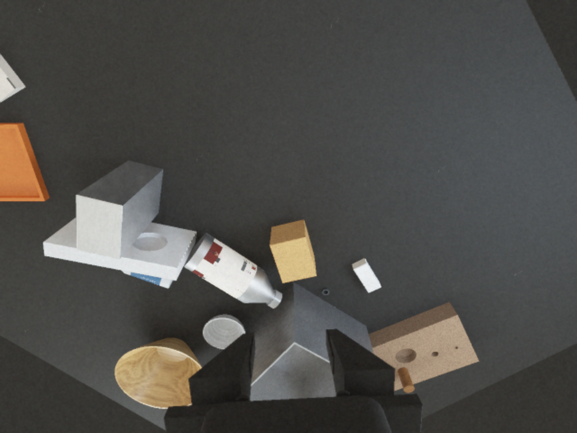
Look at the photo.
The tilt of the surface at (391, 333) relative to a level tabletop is 90°.
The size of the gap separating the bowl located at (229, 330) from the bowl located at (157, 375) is 3.4 cm.
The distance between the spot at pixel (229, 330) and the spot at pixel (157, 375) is 18.4 cm.
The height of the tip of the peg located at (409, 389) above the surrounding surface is 4.0 cm.
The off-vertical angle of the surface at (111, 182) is 0°.
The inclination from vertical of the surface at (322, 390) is 0°.
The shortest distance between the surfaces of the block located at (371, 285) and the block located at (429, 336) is 11.1 cm.
